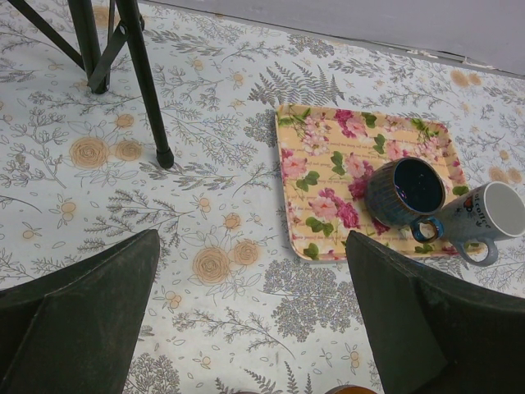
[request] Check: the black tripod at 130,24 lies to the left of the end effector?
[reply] Yep
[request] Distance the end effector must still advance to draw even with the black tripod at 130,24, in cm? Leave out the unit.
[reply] 16.7
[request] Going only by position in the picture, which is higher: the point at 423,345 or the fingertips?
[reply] The fingertips
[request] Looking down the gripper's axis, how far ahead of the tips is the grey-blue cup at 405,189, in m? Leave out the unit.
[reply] 0.206
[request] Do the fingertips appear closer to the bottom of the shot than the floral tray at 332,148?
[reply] Yep
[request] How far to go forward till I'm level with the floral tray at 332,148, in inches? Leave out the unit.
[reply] 10.2
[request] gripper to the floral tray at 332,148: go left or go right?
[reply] right
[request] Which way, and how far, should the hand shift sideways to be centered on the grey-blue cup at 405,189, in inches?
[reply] right 7.9
